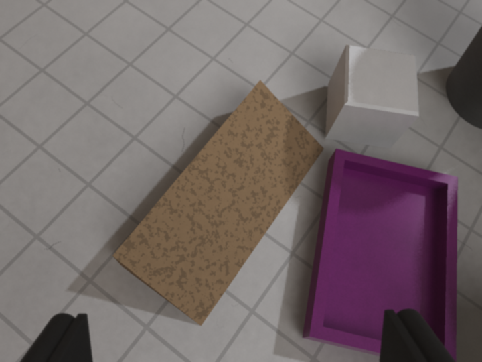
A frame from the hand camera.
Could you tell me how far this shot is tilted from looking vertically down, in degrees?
23 deg

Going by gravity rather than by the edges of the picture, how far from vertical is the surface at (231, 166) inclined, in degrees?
63 deg

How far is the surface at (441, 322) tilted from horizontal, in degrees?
89 deg

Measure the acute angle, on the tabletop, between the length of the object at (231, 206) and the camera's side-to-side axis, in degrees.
55 deg

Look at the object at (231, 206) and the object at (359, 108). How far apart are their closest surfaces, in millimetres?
5 millimetres

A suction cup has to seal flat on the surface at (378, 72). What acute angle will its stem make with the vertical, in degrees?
0 deg

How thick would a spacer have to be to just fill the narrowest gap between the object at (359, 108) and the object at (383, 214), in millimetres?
13 millimetres

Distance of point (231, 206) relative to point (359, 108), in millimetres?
79 millimetres

